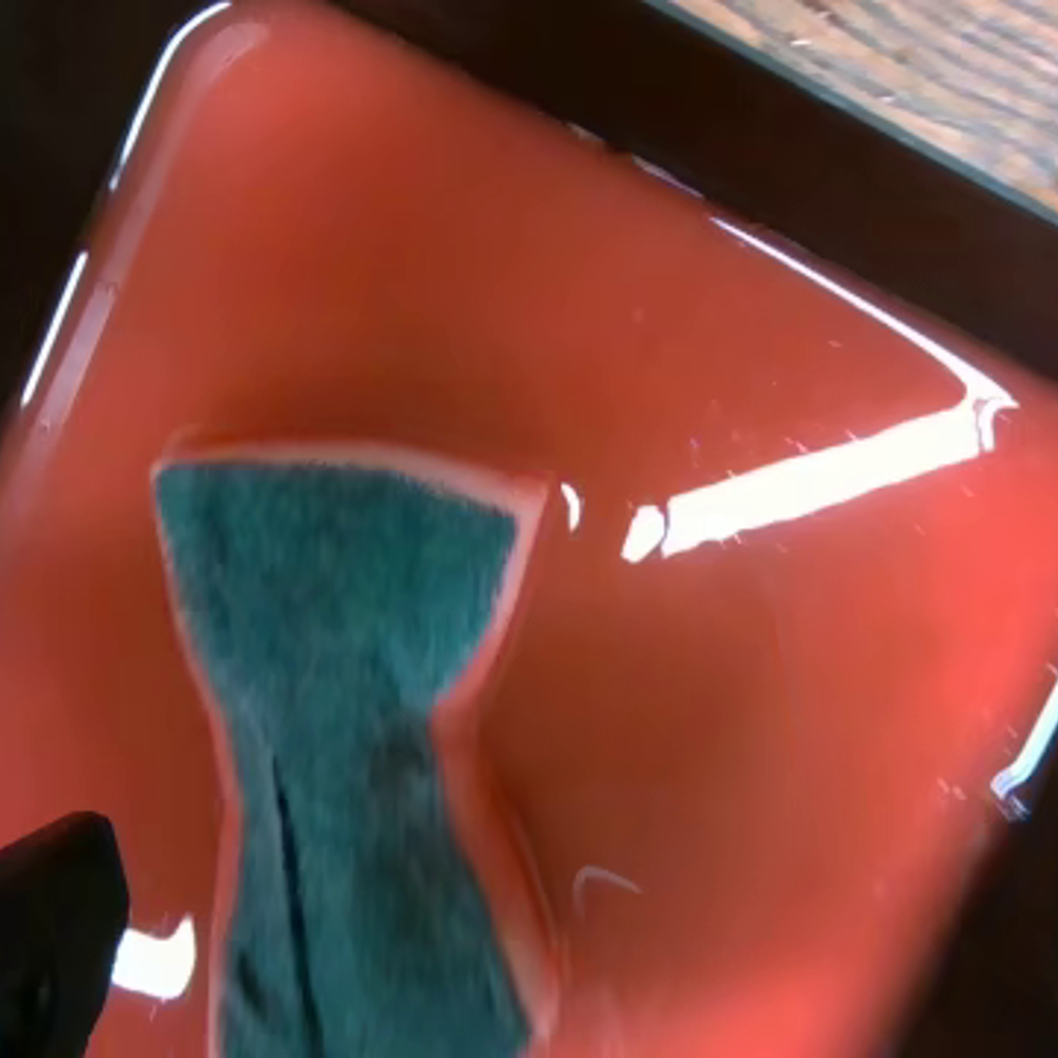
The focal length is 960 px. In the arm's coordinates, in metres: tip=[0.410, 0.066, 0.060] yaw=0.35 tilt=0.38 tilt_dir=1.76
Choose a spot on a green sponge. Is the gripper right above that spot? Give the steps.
Green sponge: pixel (339, 562)
Spot straight below the gripper: (558, 712)
Error right in the picture ≈ -0.028 m
Error up in the picture ≈ 0.027 m
Picture right, in the arm's axes = (cos(yaw), sin(yaw)) = (cos(0.35), sin(0.35)) = (0.939, 0.343)
Picture up, in the arm's axes = (-sin(yaw), cos(yaw)) = (-0.343, 0.939)
Move = error right * picture right + error up * picture up = -0.028 * (0.939, 0.343) + 0.027 * (-0.343, 0.939) = (-0.036, 0.016) m
Target = tip + move = (0.410, 0.066) + (-0.036, 0.016) = (0.374, 0.082) m
Distance to move = sqrt((-0.036)^2 + 0.016^2) = 0.039 m
Lined up (within 0.02 m)? 0.039 >= 0.02, so no
